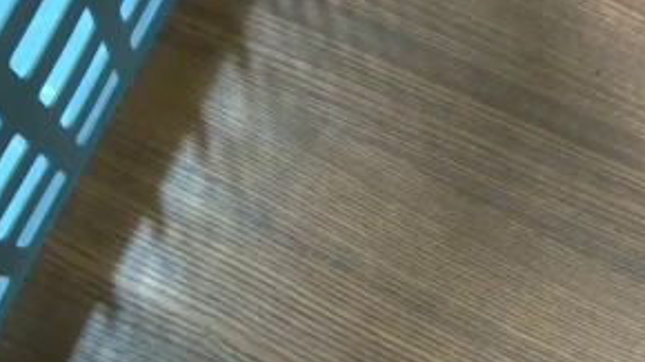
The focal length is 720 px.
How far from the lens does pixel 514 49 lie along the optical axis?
0.30 meters

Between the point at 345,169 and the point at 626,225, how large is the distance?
0.12 metres

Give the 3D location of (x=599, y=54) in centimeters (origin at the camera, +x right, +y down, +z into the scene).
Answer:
(11.9, -5.4, 30.4)

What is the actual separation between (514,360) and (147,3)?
0.18 metres

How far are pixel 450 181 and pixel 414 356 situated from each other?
72mm

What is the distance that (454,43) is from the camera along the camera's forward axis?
30.5cm

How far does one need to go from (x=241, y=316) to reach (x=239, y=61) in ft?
0.34

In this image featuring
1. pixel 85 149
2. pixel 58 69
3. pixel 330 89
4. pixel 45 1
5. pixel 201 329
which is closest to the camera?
pixel 45 1

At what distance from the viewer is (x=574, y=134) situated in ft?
0.97

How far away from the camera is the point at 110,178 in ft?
0.95

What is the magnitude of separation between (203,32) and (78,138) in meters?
0.09

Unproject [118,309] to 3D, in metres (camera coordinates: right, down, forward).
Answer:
(-0.076, 0.049, 0.279)

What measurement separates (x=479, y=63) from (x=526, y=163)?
4.6cm

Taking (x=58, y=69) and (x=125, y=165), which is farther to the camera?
(x=125, y=165)

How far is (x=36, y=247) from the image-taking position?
0.25 meters

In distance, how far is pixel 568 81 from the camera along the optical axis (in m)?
0.30

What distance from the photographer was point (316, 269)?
28.2 centimetres

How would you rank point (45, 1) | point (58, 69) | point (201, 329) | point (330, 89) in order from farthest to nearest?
point (330, 89) > point (201, 329) > point (58, 69) > point (45, 1)

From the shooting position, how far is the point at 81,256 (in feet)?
0.93

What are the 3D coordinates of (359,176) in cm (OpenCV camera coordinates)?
(1.5, -0.1, 29.1)

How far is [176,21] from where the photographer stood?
30.7cm

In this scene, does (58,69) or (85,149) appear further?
(85,149)
